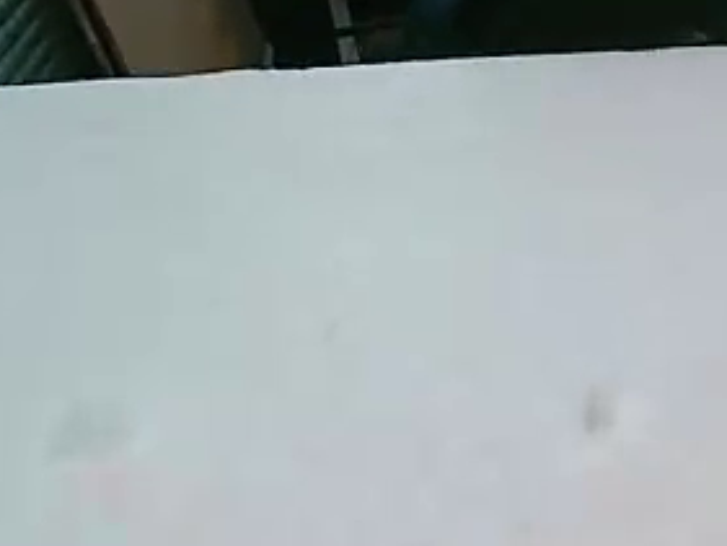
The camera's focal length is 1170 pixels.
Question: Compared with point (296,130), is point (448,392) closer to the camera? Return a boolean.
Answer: True

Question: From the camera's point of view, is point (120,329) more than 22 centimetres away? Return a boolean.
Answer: True

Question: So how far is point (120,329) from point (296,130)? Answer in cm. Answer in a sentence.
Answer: distance from point (120,329) to point (296,130) is roughly 12.0 centimetres

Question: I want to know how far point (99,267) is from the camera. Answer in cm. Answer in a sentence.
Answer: The range from the camera to point (99,267) is 41.2 centimetres.

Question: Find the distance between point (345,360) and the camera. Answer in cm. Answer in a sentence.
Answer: The scene depth at point (345,360) is 34.8 centimetres.

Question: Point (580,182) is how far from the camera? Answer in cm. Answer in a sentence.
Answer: The camera sees point (580,182) at a depth of 39.6 centimetres.

